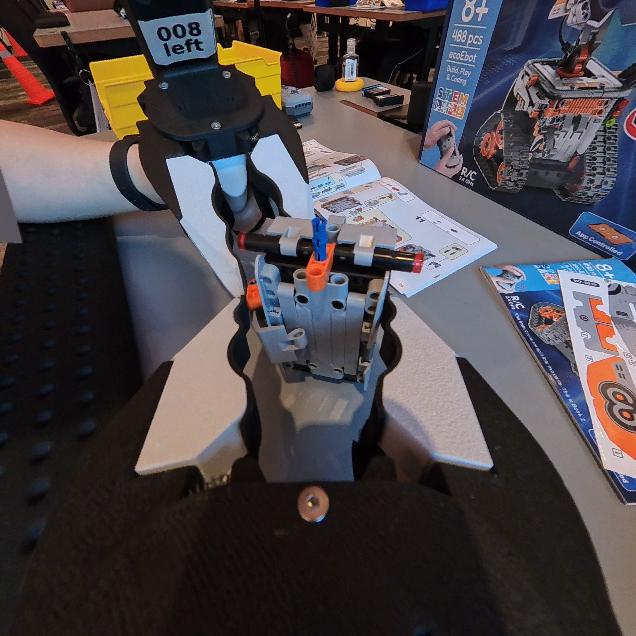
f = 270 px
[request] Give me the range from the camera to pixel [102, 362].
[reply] Around 18.9 cm.
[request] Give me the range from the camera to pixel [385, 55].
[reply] Around 192.7 cm.
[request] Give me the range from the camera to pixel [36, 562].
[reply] Around 4.6 cm.
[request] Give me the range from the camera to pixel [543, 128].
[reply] Around 25.4 cm.
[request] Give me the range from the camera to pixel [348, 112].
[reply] Around 55.6 cm.
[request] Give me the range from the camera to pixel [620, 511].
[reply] Around 14.1 cm.
